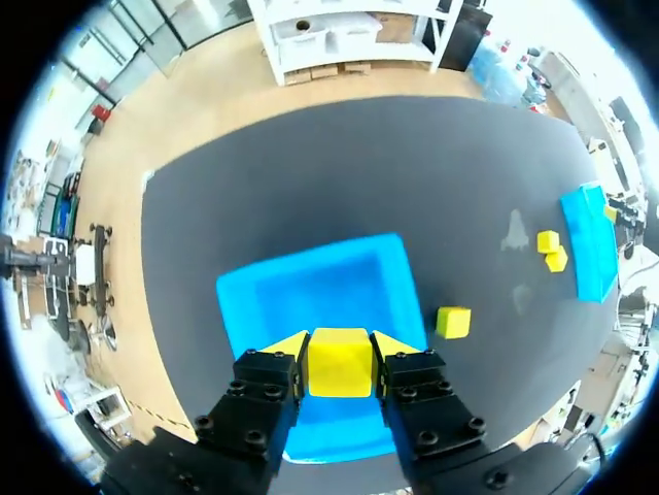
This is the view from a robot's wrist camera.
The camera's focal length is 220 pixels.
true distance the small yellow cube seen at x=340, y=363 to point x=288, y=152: 25.8 centimeters
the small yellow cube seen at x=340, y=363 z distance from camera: 9.8 centimeters
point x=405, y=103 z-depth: 26.9 centimeters
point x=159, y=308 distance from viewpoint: 24.2 centimeters
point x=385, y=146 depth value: 26.0 centimeters
